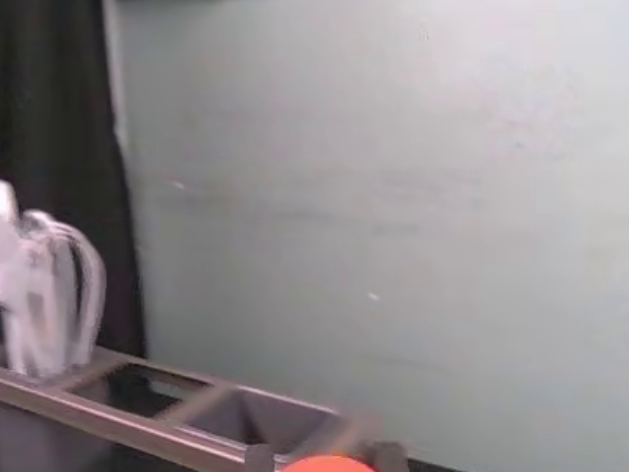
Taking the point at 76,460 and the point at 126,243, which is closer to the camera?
the point at 76,460

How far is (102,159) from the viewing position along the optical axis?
0.94 meters

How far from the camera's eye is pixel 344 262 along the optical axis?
857 millimetres

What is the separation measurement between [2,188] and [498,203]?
22.23 inches

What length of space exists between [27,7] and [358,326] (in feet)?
2.14

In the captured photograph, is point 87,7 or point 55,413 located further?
point 87,7

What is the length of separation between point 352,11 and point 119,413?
24.68 inches

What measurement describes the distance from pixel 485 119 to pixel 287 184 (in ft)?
0.92

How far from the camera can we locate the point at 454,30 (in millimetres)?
731

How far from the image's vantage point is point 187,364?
1.02 metres

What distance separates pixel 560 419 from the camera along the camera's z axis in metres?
0.78

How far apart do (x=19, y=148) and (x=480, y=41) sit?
2.134 ft

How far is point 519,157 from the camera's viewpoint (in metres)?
0.73

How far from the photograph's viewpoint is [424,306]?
821 millimetres

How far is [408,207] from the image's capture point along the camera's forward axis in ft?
2.63

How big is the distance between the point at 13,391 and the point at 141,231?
0.70 metres

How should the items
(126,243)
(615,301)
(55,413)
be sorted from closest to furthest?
(55,413)
(615,301)
(126,243)

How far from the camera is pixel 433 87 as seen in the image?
0.76 meters

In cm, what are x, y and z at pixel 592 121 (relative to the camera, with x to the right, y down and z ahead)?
(30.3, -12.5, 69.1)

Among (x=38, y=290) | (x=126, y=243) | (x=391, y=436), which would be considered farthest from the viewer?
(x=126, y=243)

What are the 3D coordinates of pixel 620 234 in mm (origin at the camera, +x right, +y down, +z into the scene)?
(340, -2, 703)

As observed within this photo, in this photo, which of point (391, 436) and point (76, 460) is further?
point (391, 436)

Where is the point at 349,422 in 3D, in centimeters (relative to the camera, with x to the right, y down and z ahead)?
(1.5, 8.5, 28.0)
